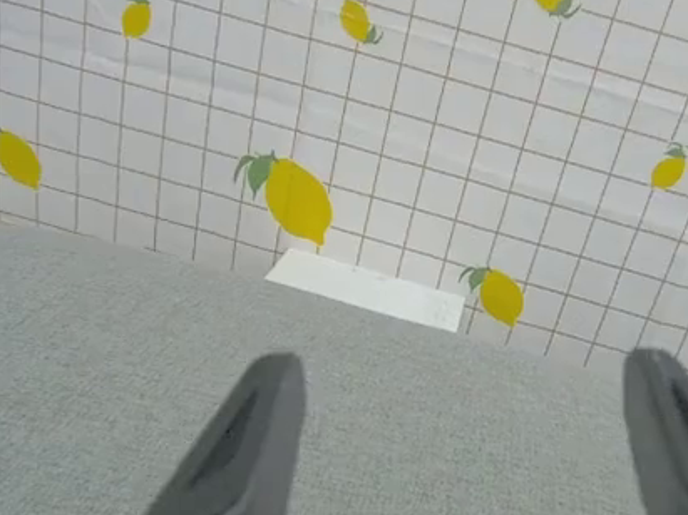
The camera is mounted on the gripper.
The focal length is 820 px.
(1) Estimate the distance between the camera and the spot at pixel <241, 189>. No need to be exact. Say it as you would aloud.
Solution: Thirty-nine inches.
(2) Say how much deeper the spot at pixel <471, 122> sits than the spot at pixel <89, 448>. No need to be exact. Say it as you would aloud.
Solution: Twenty-three inches.
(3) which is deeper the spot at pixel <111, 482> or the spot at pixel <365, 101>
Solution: The spot at pixel <365, 101>.
